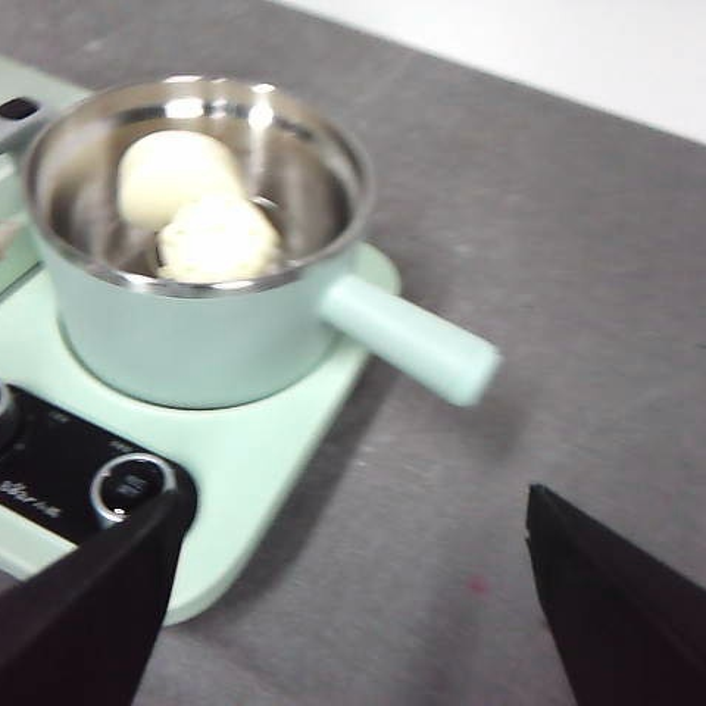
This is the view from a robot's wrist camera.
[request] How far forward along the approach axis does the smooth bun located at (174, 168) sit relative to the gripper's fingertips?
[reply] 23.9cm.
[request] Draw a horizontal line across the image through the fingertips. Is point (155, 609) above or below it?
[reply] Point (155, 609) appears below the fingertips in the image.
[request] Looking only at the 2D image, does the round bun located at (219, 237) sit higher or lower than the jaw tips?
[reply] In the 2D image, the round bun located at (219, 237) appears higher than the jaw tips.
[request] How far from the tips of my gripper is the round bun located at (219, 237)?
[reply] About 21.6cm straight-line.
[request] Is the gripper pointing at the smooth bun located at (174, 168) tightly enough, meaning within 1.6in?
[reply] no
